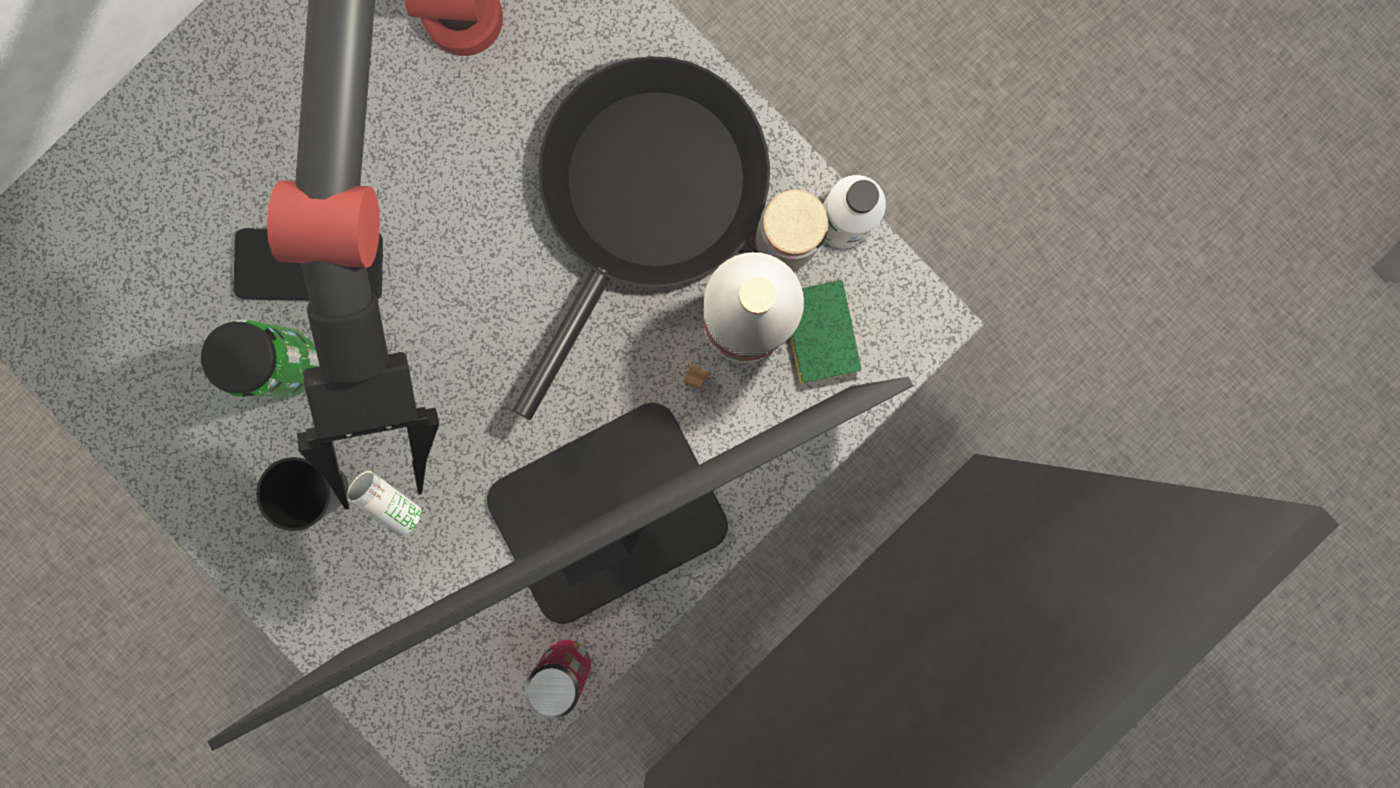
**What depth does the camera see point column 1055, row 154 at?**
2.2 metres

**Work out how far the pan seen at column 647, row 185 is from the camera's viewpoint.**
1.3 metres

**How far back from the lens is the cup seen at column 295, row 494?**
1.3 metres

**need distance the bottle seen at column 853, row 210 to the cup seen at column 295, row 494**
0.6 metres

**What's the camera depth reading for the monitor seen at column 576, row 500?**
1.3 metres

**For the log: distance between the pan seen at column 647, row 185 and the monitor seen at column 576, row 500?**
0.3 metres

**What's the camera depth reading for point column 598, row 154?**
1.3 metres

